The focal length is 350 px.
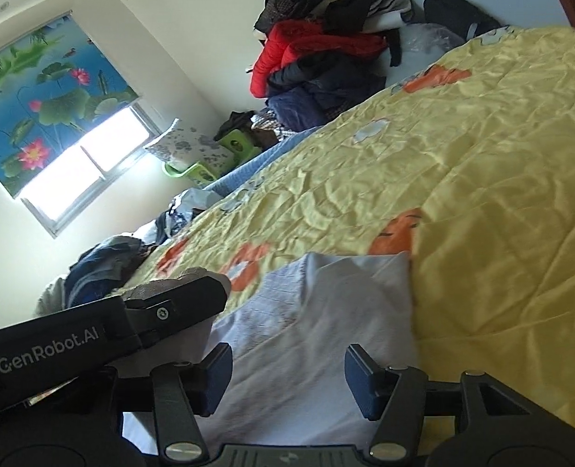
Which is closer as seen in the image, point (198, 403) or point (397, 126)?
point (198, 403)

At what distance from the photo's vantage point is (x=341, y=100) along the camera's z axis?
1388 mm

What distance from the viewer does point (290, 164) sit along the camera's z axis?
2.068 ft

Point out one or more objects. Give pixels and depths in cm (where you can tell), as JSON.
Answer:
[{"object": "pale lilac garment", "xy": [329, 320], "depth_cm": 20.2}, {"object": "window", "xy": [90, 166]}, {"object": "lotus-print blind", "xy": [34, 110], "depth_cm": 185.6}]

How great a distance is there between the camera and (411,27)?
1324 mm

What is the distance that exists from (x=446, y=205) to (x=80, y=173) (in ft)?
7.989

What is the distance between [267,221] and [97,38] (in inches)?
110.60

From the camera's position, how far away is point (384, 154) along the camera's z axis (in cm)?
38.4

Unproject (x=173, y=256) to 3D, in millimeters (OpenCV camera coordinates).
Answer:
(-229, 44, 675)

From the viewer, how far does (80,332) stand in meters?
0.081

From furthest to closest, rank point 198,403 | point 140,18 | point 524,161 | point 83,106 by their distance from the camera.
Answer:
point 140,18 → point 83,106 → point 524,161 → point 198,403

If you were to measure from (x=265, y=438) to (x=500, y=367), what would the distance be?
12.6cm

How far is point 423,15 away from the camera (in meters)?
1.487

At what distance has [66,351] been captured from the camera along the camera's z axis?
75mm

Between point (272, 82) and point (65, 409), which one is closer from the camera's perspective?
point (65, 409)

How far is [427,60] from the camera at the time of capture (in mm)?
1273

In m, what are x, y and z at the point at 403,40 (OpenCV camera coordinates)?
(0.516, -0.887, 1.349)

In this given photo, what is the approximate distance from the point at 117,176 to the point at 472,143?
7.864 feet
